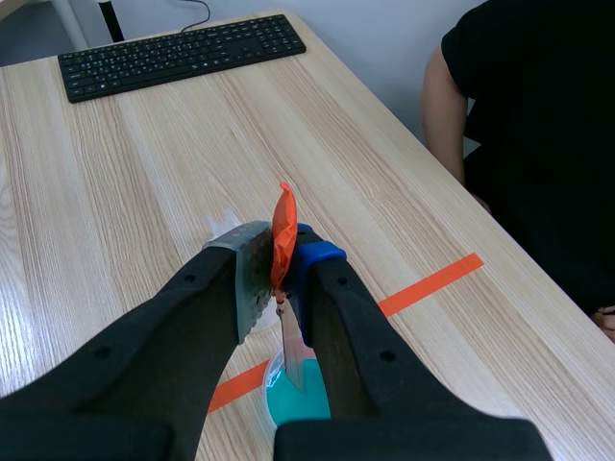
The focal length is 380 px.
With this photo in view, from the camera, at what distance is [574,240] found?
535mm

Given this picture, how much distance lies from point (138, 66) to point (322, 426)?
737mm

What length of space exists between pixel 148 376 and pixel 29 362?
42.5cm

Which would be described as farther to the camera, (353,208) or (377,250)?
(353,208)

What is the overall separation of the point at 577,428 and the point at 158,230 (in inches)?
20.34

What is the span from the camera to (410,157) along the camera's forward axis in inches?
22.56

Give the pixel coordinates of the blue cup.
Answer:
(293, 398)

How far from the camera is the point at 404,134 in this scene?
0.600 meters

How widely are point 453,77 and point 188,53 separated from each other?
1.518 ft

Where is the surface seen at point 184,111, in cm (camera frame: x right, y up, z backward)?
(-20.8, 18.8, -60.1)

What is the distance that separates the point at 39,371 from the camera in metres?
0.377

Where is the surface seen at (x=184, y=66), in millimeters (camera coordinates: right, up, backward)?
(-226, 282, -650)

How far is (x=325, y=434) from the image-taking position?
0.044 meters

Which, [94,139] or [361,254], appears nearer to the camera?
[361,254]

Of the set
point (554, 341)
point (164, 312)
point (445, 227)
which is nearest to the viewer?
point (164, 312)

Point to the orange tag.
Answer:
[283,235]

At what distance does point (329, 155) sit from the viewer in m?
0.566

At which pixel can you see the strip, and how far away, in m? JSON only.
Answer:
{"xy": [433, 283], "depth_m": 0.457}

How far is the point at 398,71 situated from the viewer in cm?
88.5

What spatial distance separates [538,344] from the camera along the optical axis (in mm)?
422
